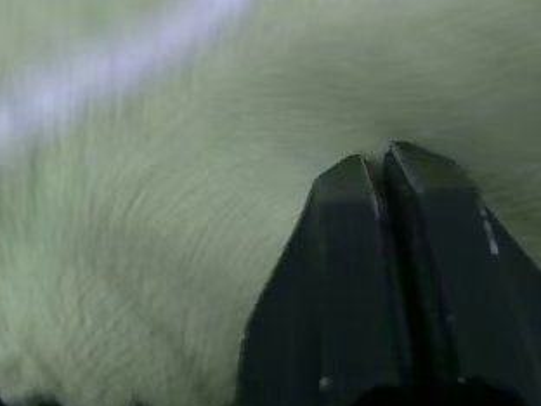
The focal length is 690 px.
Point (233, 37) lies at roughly 4 in from the camera.
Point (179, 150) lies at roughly 4 in from the camera.
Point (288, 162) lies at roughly 4 in from the camera.
